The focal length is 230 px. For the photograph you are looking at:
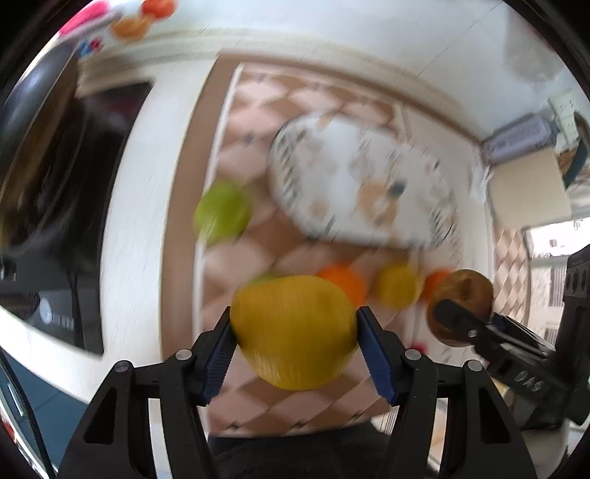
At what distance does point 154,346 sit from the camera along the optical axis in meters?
0.212

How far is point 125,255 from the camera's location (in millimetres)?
215

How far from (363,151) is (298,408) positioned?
35.8cm

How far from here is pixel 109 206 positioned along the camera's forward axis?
0.697 feet

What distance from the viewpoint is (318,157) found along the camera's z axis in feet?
0.885

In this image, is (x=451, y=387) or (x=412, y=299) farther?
(x=412, y=299)

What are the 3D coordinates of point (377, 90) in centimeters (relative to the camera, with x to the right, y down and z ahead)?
(14.7, -29.1, 32.0)

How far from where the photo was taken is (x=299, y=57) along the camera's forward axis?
0.882 ft

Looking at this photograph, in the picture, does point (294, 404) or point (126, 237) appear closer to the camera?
point (126, 237)

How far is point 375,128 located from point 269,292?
0.328 metres

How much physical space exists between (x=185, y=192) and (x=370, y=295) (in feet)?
0.854

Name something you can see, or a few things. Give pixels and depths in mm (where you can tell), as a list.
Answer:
- white counter [147, 228]: 224 mm
- yellow citrus fruit [293, 331]: 86 mm
- cardboard box [527, 191]
- brown fruit [463, 302]
- oval floral plate [363, 184]: 281 mm

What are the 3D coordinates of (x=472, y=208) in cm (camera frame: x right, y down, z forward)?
(35.4, -8.4, 34.8)

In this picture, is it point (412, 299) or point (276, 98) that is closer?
point (412, 299)

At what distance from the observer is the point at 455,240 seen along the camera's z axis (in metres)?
0.325

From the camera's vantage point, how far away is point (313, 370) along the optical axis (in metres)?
0.089

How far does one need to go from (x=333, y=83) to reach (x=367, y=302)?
0.348 meters

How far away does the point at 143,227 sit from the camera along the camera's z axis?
0.732ft
